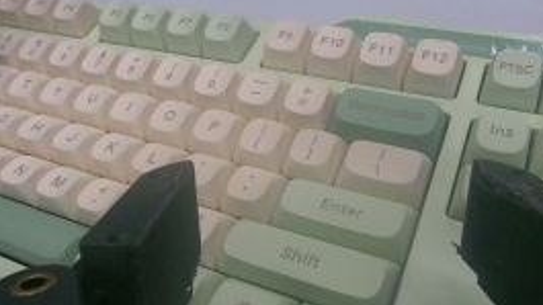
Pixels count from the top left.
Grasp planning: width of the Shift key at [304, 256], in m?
0.016 m
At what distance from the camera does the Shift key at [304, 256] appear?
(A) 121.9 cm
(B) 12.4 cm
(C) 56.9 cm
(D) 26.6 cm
B
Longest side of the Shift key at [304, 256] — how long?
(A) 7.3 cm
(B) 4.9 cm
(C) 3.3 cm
B
